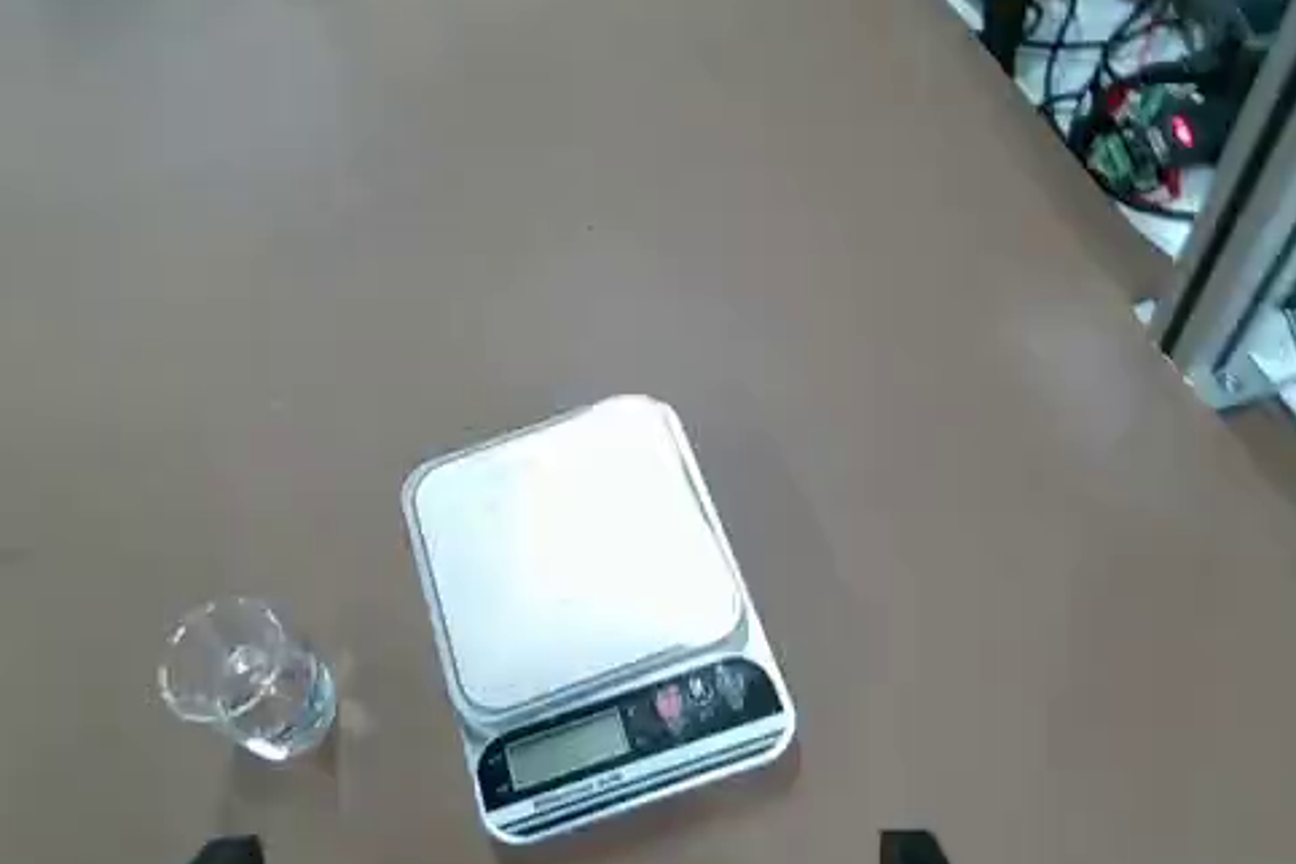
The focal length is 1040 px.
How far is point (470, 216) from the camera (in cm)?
68.3
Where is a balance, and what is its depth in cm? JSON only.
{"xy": [615, 682], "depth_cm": 47.4}
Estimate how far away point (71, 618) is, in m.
0.563
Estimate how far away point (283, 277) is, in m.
0.675
